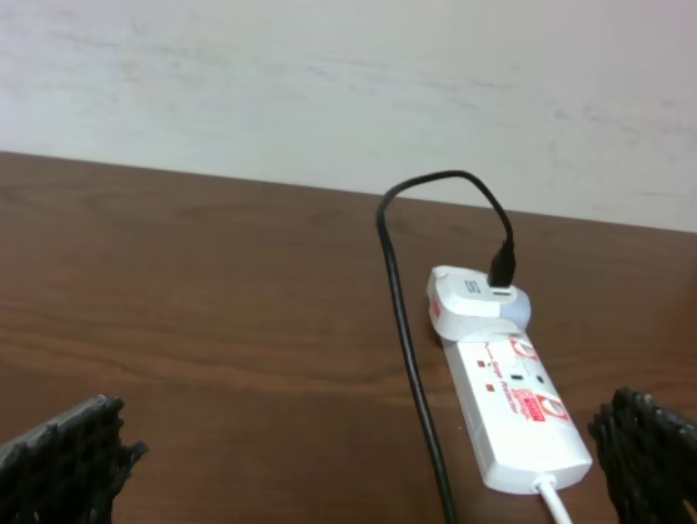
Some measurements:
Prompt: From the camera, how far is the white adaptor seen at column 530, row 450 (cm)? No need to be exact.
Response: About 27 cm

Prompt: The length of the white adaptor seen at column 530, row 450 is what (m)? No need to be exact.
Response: About 0.16 m

